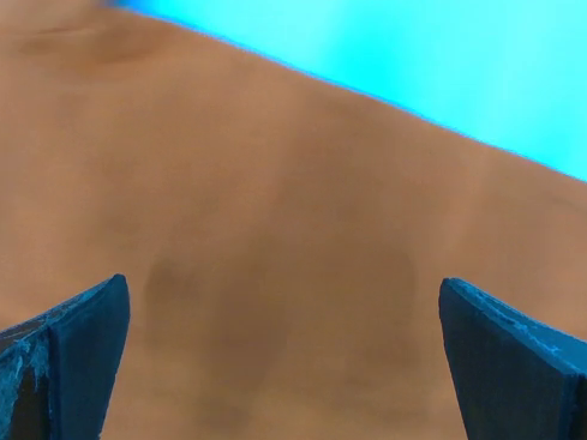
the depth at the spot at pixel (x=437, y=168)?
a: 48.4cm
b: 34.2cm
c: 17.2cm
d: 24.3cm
c
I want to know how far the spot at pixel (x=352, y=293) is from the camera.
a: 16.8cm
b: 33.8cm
a
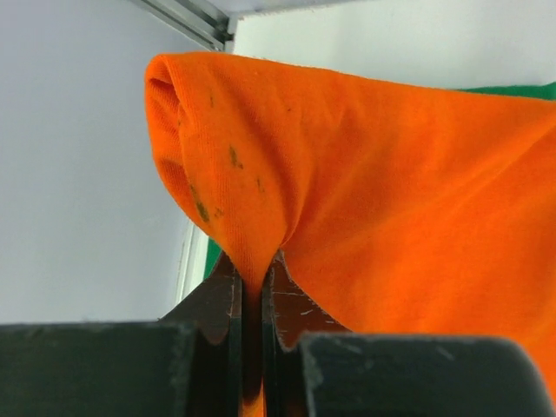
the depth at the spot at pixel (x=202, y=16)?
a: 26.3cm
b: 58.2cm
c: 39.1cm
c
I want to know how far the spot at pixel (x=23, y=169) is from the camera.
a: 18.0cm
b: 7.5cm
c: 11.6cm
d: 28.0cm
d
